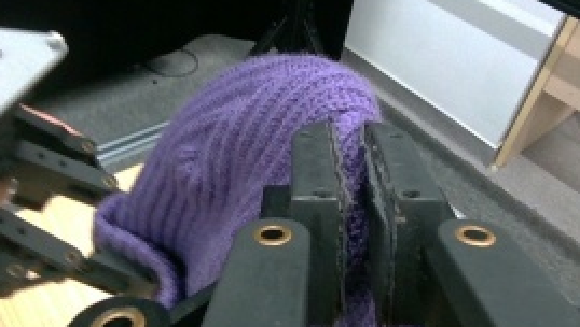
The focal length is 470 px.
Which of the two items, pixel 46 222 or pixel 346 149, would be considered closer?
pixel 346 149

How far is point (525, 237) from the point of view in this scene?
4.337 feet

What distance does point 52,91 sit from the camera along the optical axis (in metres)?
1.599

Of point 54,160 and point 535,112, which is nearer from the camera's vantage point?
point 54,160

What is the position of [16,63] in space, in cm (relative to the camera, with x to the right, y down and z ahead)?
(-10.1, -3.7, 17.4)

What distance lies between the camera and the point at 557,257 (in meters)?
1.281

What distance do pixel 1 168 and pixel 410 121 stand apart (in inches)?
60.68

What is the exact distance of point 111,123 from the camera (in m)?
1.573

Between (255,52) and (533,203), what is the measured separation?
3.260 ft

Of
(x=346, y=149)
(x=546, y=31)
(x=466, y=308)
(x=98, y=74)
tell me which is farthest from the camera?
(x=98, y=74)

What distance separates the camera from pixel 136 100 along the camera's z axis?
1.669 metres

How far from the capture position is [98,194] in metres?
0.247

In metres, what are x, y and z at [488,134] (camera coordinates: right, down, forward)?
(0.642, -0.094, 1.486)

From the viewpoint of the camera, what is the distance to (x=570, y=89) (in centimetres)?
123.9

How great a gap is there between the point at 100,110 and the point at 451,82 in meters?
1.188

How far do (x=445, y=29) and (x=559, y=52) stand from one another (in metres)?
0.354

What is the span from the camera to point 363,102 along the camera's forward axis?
0.420ft

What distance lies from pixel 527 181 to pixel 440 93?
1.299 ft

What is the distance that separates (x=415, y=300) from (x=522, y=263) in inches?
0.91

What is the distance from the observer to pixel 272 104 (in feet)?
0.433

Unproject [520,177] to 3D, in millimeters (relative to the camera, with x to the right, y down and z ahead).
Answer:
(748, 45, 1493)

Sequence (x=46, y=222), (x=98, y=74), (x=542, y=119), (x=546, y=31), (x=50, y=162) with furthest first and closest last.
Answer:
(x=98, y=74) → (x=542, y=119) → (x=546, y=31) → (x=46, y=222) → (x=50, y=162)

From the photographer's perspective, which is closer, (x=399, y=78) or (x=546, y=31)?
(x=546, y=31)
